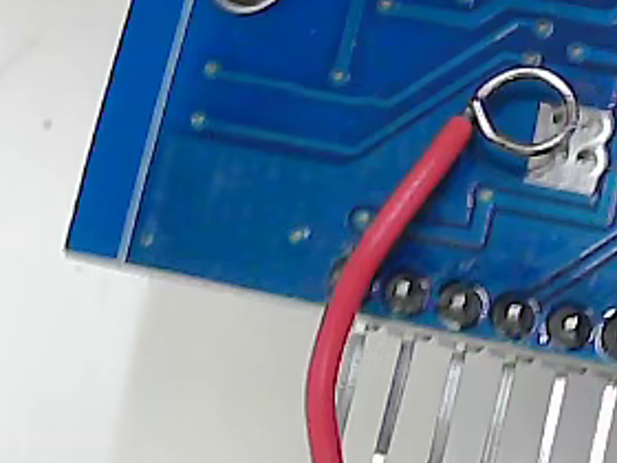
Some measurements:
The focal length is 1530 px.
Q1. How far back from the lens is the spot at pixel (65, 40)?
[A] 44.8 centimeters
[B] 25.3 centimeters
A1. B

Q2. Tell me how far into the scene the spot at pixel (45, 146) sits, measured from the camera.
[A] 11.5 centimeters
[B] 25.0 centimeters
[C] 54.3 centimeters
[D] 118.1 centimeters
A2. B

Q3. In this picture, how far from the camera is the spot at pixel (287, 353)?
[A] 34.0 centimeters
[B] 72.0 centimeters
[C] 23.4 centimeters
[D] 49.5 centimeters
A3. C

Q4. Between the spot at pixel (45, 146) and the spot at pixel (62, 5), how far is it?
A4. 2.5 centimeters

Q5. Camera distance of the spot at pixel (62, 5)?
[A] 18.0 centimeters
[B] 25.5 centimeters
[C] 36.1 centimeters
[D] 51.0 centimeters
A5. B

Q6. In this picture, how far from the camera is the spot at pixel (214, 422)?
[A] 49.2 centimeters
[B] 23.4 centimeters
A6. B

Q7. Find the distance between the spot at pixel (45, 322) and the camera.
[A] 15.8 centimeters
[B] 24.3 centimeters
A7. B

